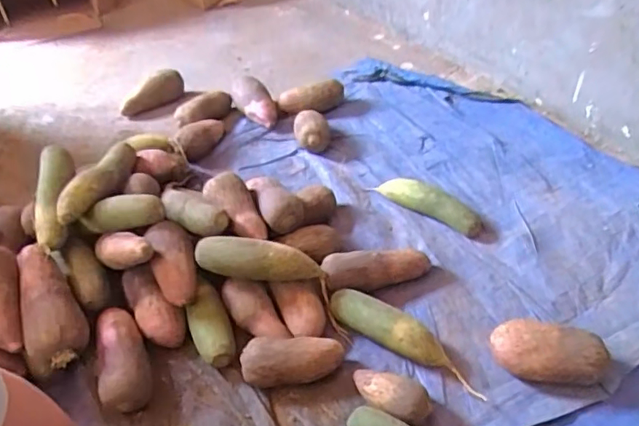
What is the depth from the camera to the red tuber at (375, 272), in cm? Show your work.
Opposite edges: (322, 269), (431, 264)
Physical size across the view ≈ 17.9 cm
Size in pixels = √((431 − 322)² + (269 − 264)²) = 109 px
Focal length ≈ 540 px
Depth = focal length × physical size ÷ size in pixels = 540 × 17.9 ÷ 109 = 88.7 cm
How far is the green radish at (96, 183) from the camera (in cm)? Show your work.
Opposite edges: (56, 216), (135, 152)
Physical size across the view ≈ 16.5 cm
Size in pixels = √((135 − 56)² + (216 − 152)²) = 102 px
Depth = focal length × physical size ÷ size in pixels = 540 × 16.5 ÷ 102 = 87.4 cm
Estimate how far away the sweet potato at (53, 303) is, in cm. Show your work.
Opposite edges: (35, 244), (46, 378)
Physical size across the view ≈ 19.2 cm
Size in pixels = √((46 − 35)² + (378 − 244)²) = 134 px
Depth = focal length × physical size ÷ size in pixels = 540 × 19.2 ÷ 134 = 77.4 cm
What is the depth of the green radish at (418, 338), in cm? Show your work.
Opposite edges: (333, 313), (487, 398)
Physical size across the view ≈ 25.7 cm
Size in pixels = √((487 − 333)² + (398 − 313)²) = 176 px
Depth = focal length × physical size ÷ size in pixels = 540 × 25.7 ÷ 176 = 78.9 cm
